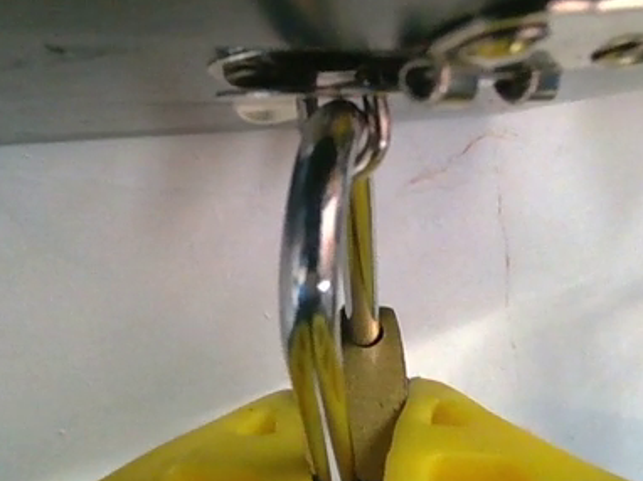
Pixel (308, 226) and the small brass padlock at (376, 369) differ in depth, and the closer of them is pixel (308, 226).
Judging by eye, pixel (463, 239) is 0.168 meters from the camera.
A string stretched from the small brass padlock at (376, 369) to pixel (261, 332) would measure 0.044 meters.
Comparing pixel (56, 281) with pixel (263, 258), the object at greater depth is pixel (263, 258).
In camera coordinates, pixel (22, 184) has a depth of 0.097 meters.
